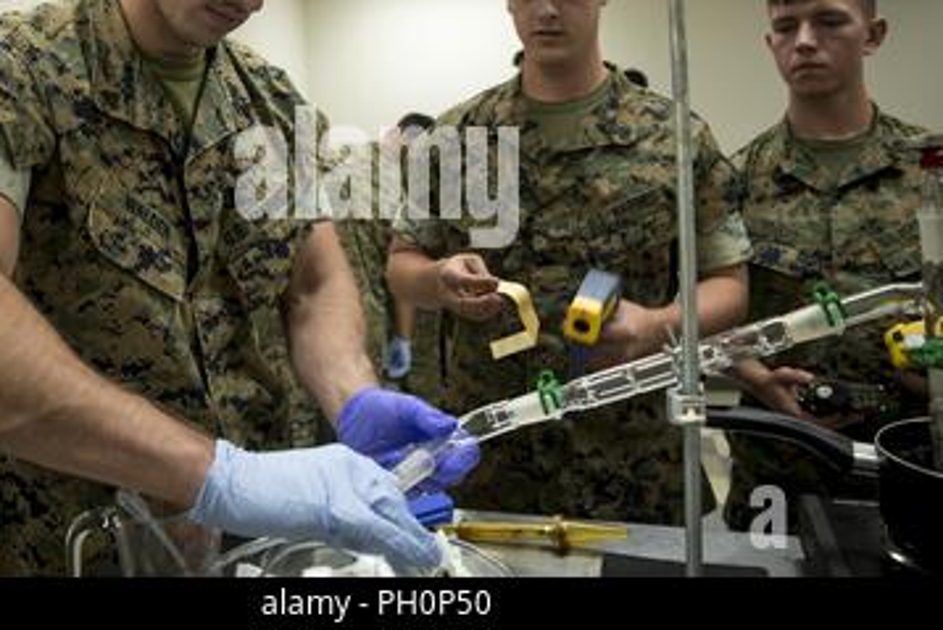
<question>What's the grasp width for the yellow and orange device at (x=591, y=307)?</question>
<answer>4.9 cm.</answer>
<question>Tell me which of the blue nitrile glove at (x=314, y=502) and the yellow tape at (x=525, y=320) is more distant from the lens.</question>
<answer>The yellow tape.</answer>
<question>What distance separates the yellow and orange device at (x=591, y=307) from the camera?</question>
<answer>107.3 cm.</answer>
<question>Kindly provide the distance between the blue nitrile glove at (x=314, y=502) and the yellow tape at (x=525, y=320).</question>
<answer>40.5 cm.</answer>
